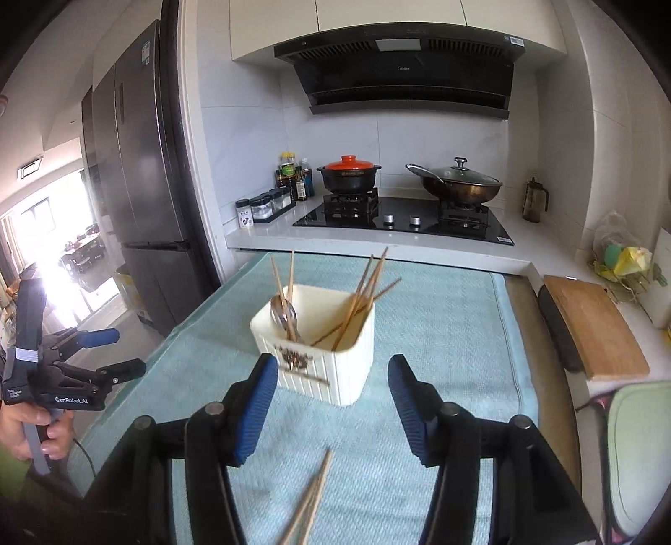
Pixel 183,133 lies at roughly 64.2 centimetres from the camera.
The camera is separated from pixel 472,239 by 70.5 centimetres.
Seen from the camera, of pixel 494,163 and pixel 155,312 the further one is pixel 155,312.
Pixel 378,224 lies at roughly 83.9 centimetres from the camera.
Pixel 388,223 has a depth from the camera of 83.4 centimetres.
